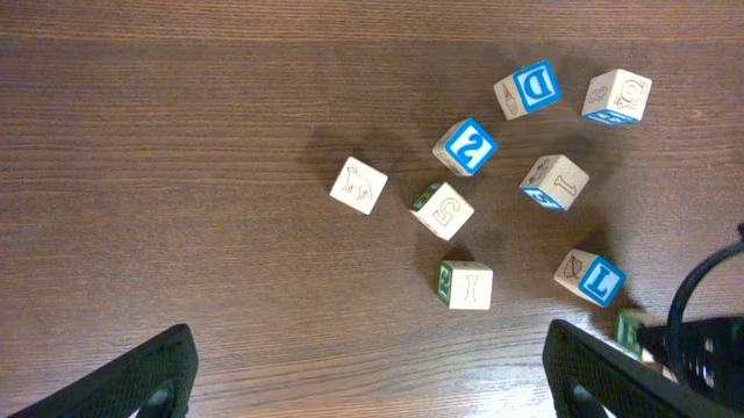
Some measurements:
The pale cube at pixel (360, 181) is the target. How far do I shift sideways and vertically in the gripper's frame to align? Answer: The alignment correction needed for the pale cube at pixel (360, 181) in the gripper frame is 8 millimeters left and 24 millimeters down.
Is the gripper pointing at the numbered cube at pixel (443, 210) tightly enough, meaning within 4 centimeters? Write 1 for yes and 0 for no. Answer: 0
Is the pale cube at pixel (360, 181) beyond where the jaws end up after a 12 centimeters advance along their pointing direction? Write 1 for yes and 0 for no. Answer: 1
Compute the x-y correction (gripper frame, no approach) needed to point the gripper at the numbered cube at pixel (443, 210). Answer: In the gripper's own frame, pointing the fingers straight at the numbered cube at pixel (443, 210) calls for a shift of 50 millimeters right and 45 millimeters down.
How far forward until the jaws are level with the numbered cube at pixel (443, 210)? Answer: The approach-axis offset between the TCP and the numbered cube at pixel (443, 210) is 168 millimeters.
